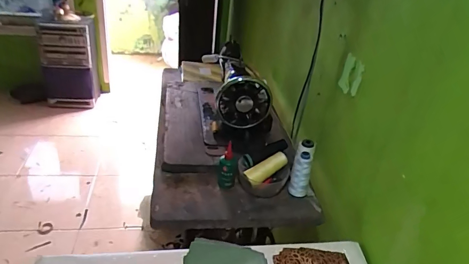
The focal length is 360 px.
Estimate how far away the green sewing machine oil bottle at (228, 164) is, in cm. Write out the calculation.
Edges: (230, 140), (225, 188)
Actual size ~ 11.4 cm
Size in pixels = sqrt((230 - 225)**2 + (188 - 140)**2) = 48 px
Distance from the camera = focal length * actual size / size in pixels = 360 * 11.4 / 48 = 85.5 cm
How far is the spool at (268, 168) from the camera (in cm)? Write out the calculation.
Edges: (247, 179), (287, 157)
Actual size ~ 10.8 cm
Size in pixels = sqrt((287 - 247)**2 + (179 - 157)**2) = 46 px
Distance from the camera = focal length * actual size / size in pixels = 360 * 10.8 / 46 = 84.5 cm
